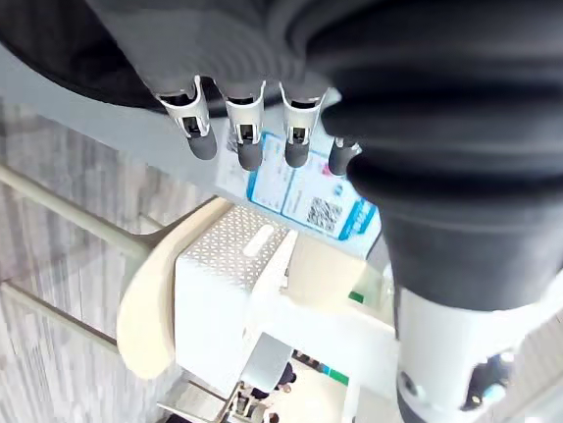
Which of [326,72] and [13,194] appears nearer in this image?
[326,72]

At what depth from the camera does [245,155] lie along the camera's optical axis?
7.41 inches

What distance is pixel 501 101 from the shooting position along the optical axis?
0.146 feet

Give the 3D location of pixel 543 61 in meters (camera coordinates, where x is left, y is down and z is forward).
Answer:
(-0.036, -0.021, 0.042)

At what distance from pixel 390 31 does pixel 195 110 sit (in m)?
0.111

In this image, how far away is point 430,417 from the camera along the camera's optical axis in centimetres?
7.2

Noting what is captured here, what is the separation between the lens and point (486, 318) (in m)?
0.059

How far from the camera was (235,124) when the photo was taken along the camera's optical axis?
166 millimetres

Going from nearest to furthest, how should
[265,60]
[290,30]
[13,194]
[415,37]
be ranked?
[415,37] → [290,30] → [265,60] → [13,194]

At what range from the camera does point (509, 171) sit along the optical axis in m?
0.049

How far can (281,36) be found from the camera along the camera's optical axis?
72 mm

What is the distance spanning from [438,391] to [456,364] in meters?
0.010

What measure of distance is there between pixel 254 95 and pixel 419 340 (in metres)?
0.113

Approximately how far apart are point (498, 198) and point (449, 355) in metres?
0.037

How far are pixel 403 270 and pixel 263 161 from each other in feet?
0.590

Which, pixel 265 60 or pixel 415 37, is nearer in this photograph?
pixel 415 37

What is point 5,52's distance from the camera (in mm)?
281

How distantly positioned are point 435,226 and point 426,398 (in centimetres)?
4.6

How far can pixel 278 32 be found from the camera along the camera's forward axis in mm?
71

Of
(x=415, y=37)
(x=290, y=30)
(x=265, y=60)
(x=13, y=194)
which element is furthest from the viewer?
(x=13, y=194)

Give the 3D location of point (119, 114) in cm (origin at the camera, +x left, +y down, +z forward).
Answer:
(14.3, -8.5, 26.5)

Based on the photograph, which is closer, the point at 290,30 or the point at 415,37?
the point at 415,37

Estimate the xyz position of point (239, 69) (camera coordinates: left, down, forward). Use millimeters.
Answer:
(14, -48, 103)
